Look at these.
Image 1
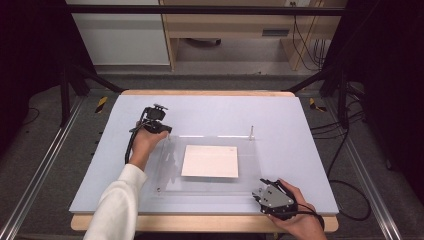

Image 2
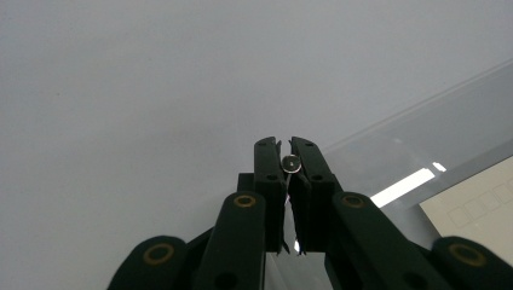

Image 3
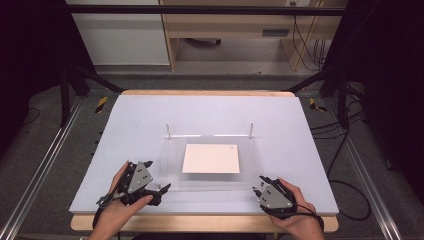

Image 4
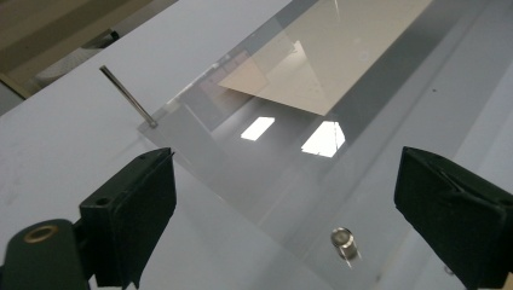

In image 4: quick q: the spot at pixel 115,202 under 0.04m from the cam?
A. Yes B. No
B
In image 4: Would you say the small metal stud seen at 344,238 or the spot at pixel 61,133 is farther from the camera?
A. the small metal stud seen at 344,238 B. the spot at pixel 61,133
B
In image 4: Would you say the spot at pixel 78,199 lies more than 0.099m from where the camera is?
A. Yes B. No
A
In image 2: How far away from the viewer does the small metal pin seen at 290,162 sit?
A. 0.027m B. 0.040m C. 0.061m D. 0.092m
D
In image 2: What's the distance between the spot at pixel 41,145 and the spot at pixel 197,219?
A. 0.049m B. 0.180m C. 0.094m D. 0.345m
C
